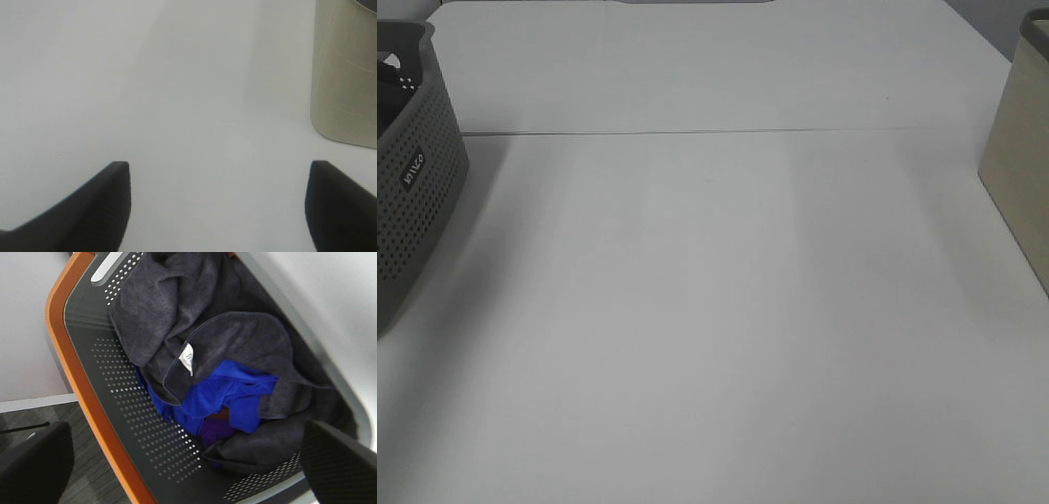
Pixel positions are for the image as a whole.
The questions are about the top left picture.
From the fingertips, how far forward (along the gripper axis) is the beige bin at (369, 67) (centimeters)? Measured along the approach axis, the fingertips are short of the beige bin at (369, 67) by 19.1 cm.
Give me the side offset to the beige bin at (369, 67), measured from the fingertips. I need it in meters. Seen from the wrist camera, the beige bin at (369, 67) is offset from the fingertips by 0.138 m right.
